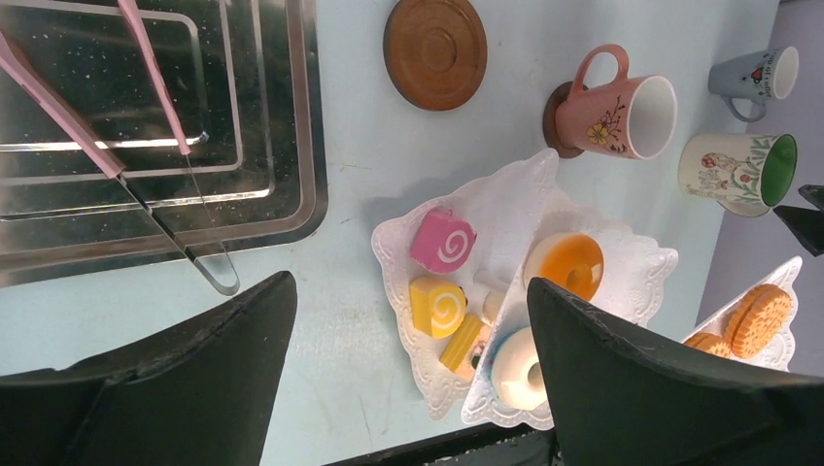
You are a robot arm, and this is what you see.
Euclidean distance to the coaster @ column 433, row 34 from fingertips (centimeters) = 31.4
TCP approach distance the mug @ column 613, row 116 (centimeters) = 26.5
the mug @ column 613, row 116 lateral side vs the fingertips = right
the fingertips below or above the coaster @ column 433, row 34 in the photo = below
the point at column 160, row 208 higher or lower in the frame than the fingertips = higher
